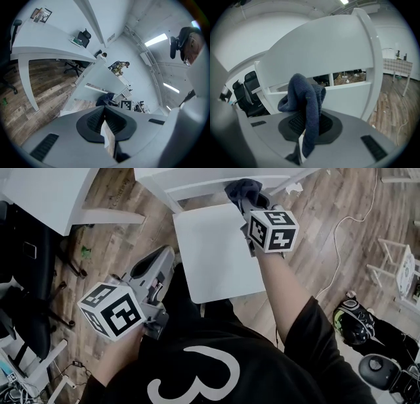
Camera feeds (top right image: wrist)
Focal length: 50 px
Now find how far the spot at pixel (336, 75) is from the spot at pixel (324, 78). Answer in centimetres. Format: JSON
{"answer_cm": 31.4}

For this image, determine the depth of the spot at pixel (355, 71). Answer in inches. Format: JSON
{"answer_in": 66.5}

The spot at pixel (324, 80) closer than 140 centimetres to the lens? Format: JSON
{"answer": true}

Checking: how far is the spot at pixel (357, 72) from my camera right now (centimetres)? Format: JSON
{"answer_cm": 172.0}

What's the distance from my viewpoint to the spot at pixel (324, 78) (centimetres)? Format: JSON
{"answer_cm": 94.0}

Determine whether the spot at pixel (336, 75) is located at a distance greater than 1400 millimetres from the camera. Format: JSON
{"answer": false}

